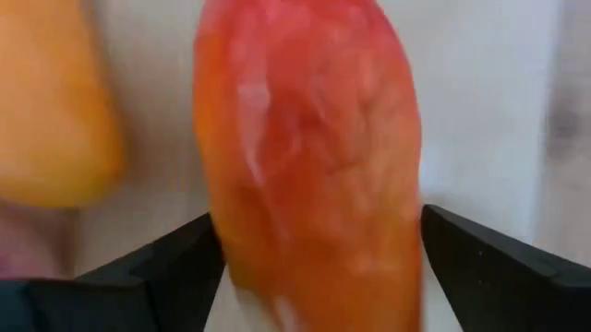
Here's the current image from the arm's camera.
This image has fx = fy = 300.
depth of the red mango at (309,157):
3.1 in
sensor-to-point (44,38) distance:
3.9 in
point (244,99) camera depth:
3.1 in
the red mango at (309,157) to point (162,111) dist:
3.2 in
real distance point (356,189) to point (540,47):
4.0 in
closest to lens, point (356,189) or point (162,111):
point (356,189)
